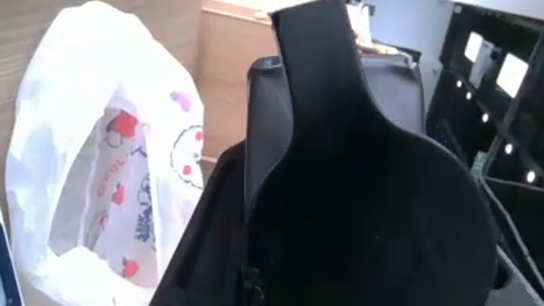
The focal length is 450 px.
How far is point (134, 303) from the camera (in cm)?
51.8
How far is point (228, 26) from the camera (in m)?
0.787
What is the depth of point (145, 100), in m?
0.496
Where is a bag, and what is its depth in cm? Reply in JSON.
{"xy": [105, 181], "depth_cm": 54.7}
